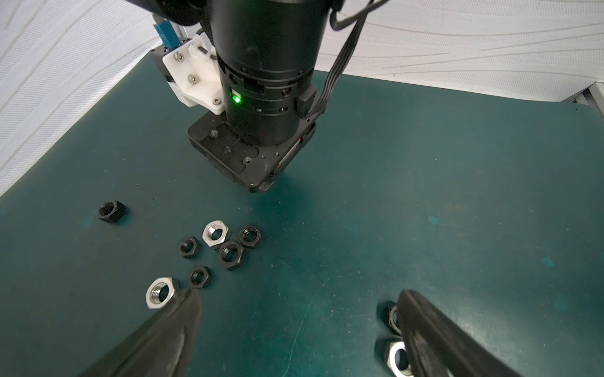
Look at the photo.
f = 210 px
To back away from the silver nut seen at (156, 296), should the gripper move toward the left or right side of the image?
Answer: right
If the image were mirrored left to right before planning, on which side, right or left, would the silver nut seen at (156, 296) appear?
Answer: right
